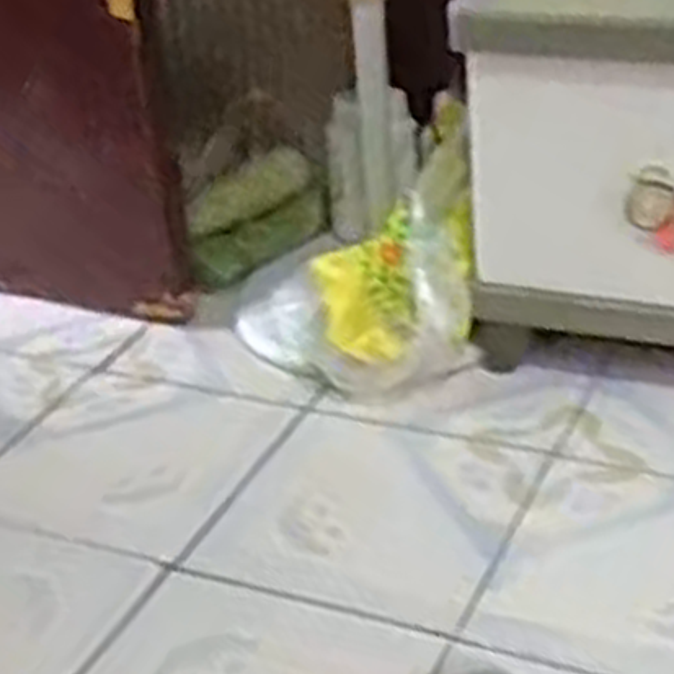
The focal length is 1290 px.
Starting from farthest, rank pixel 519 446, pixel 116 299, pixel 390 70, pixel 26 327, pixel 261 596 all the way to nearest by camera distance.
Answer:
pixel 116 299 → pixel 26 327 → pixel 390 70 → pixel 519 446 → pixel 261 596

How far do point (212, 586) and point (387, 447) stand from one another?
10.30 inches

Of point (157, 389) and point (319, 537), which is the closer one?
point (319, 537)

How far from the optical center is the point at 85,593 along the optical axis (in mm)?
1228

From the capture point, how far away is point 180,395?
4.973 feet

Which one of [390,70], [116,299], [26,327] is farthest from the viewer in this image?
[116,299]

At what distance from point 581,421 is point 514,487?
12.3 cm

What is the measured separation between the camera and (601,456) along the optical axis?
52.41 inches

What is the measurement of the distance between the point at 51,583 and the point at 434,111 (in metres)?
0.728

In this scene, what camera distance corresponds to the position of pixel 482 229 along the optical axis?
142.9cm

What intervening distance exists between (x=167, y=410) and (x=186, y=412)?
2.3cm

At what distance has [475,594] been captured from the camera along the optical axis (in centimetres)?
118.5

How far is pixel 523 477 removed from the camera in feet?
4.314

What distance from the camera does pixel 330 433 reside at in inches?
55.64

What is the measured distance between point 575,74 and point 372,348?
0.374 metres

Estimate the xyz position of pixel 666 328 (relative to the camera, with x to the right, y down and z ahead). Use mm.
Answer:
(361, -9, 1409)

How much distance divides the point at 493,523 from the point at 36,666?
447 millimetres

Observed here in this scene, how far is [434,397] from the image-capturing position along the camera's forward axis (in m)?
1.406

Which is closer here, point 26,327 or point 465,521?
point 465,521

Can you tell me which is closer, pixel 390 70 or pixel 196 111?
pixel 390 70

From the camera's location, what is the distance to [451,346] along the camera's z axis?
1410 mm

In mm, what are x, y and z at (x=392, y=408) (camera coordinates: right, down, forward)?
(60, 78, 1401)

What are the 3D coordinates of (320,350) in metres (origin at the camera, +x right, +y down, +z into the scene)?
(-0.019, 0.015, 1.470)
